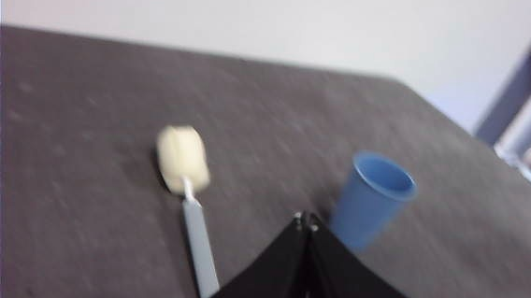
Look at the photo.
**Question:** Which direction and how far sideways to align the fingertips with the cup brush at 189,199?
**Answer:** Left 131 mm

**Question:** Along the gripper's pointing direction, how far is the fingertip plane from the cup brush at 189,199?
**Answer:** 310 mm

